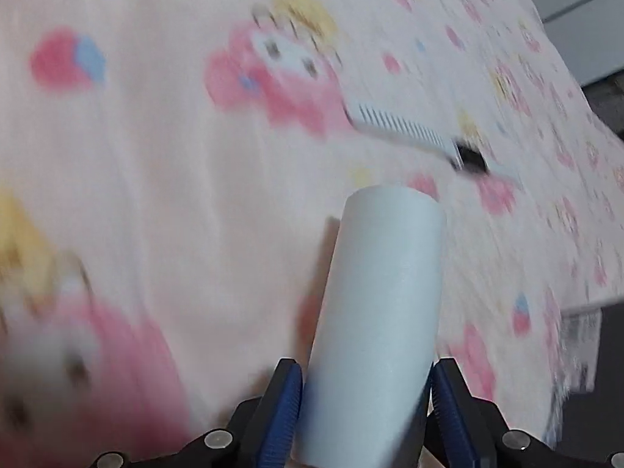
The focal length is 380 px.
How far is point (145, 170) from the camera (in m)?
0.105
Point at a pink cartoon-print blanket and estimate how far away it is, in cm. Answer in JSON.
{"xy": [122, 157], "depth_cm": 9.8}
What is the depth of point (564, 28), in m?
1.359
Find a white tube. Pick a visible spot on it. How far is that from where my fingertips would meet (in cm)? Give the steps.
Where the fingertips would meet: at (361, 370), depth ~ 13.1 cm
White tube: at (363, 408), depth ~ 10.8 cm
Forward = object depth - fingertip depth = 10.8 - 13.1 = -2.3 cm
Right of the fingertips ~ 0.1 cm
Down from the fingertips ~ 0.6 cm
Total distance = sqrt(forward**2 + right**2 + down**2) = sqrt((-2.3)**2 + 0.1**2 + 0.6**2) = 2.4 cm
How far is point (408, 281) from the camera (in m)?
0.121
